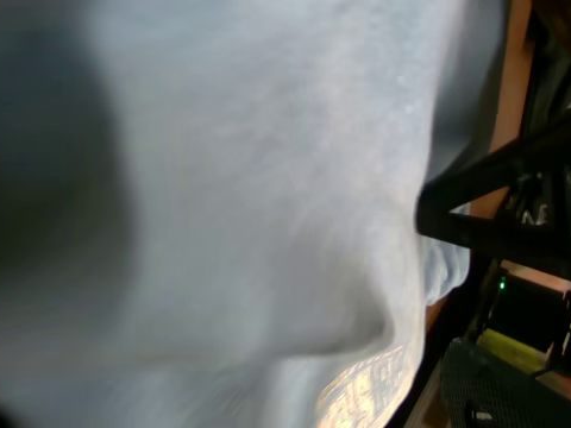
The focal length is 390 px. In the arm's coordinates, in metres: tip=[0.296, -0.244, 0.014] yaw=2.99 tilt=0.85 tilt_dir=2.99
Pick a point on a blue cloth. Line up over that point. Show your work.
Blue cloth: pixel (205, 178)
Where the gripper would land: (212, 301)
Error right in the image ≈ 0.004 m
Error up in the image ≈ 0.036 m
Image right, in the arm's axes = (cos(yaw), sin(yaw)) = (cos(2.99), sin(2.99)) = (-0.989, 0.151)
Image up, in the arm's axes = (-sin(yaw), cos(yaw)) = (-0.151, -0.989)
Move = error right × image right + error up × image up = 0.004 × (-0.989, 0.151) + 0.036 × (-0.151, -0.989) = (-0.009, -0.035) m
New position = tip + move = (0.296, -0.244) + (-0.009, -0.035) = (0.287, -0.279) m
Length of the move = √((-0.009)² + (-0.035)²) = 0.036 m
Lined up before the move (within 0.02 m)? 0.036 ≥ 0.02, so no
